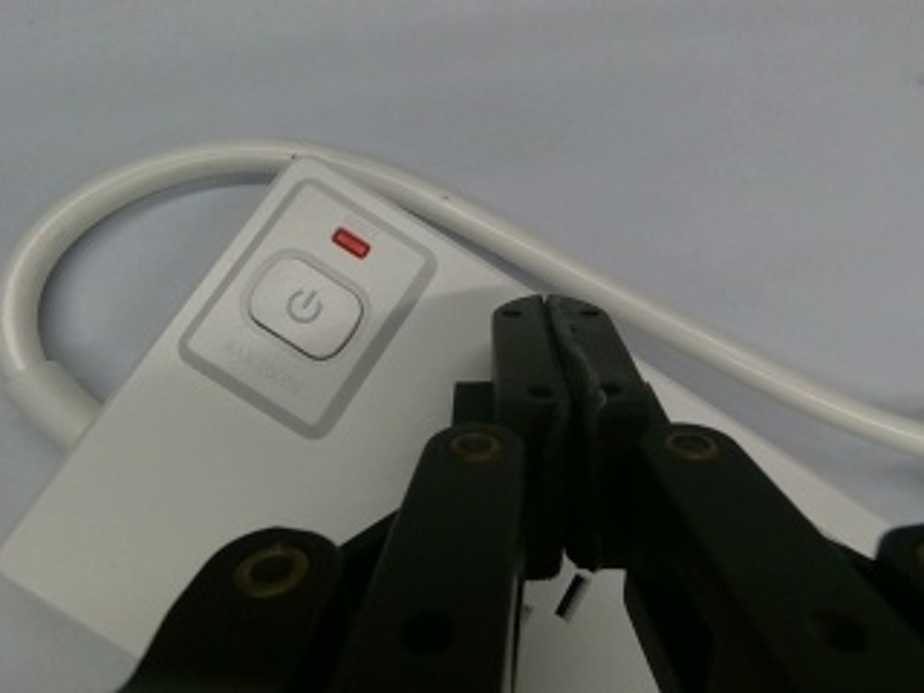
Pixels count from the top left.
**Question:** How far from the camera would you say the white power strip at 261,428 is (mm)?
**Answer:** Approximately 104 millimeters

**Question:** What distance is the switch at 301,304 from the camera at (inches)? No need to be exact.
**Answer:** Approximately 4 inches

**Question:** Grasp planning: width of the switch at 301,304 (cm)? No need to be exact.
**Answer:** Approximately 2 centimeters

